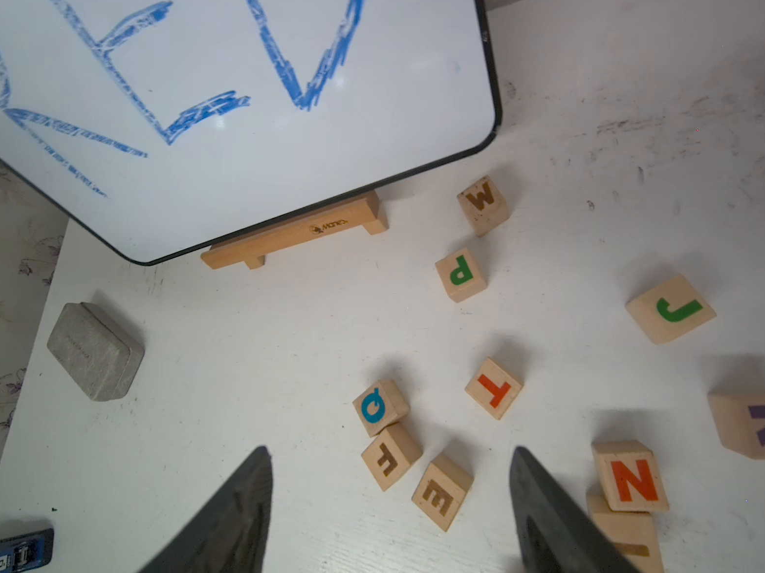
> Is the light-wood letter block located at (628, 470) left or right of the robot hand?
right
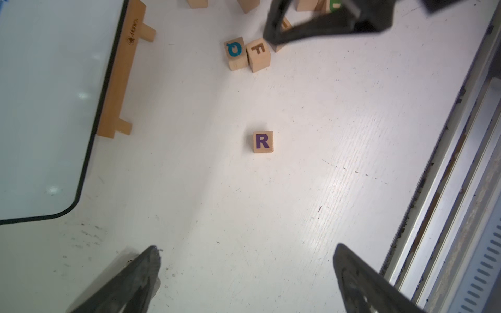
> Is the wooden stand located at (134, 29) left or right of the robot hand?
left
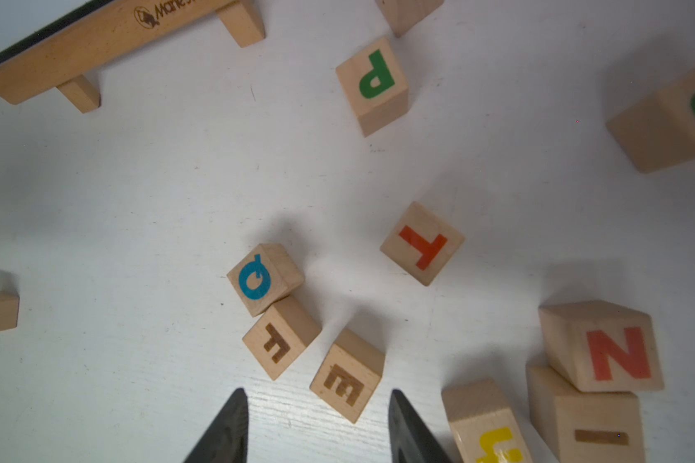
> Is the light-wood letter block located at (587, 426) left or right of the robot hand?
right
